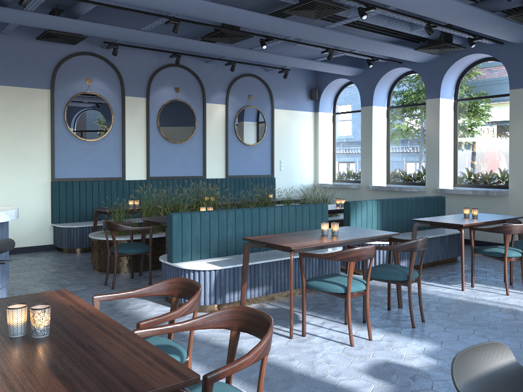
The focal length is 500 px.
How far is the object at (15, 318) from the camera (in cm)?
203.1
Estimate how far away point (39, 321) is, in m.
1.98
